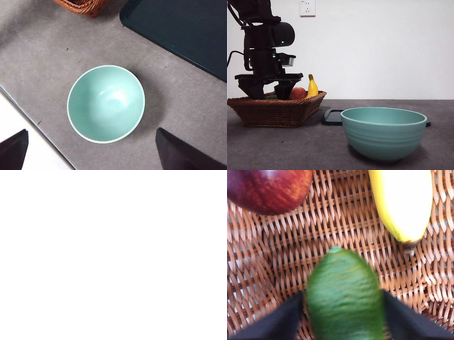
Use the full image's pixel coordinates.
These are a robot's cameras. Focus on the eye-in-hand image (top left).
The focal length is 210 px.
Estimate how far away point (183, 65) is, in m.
0.35
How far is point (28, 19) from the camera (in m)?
0.51
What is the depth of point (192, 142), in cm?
30.6
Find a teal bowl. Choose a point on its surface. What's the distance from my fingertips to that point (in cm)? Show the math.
Where the fingertips would meet: at (93, 135), depth ≈ 12.3 cm
Teal bowl: at (106, 103), depth ≈ 36.4 cm
Forward = object depth − fingertip depth = 36.4 − 12.3 = 24.1 cm
Right of the fingertips ≈ 2.4 cm
Down from the fingertips ≈ 0.3 cm
Total distance = √(forward² + right² + down²) = √(24.1² + 2.4² + 0.3²) = 24.2 cm
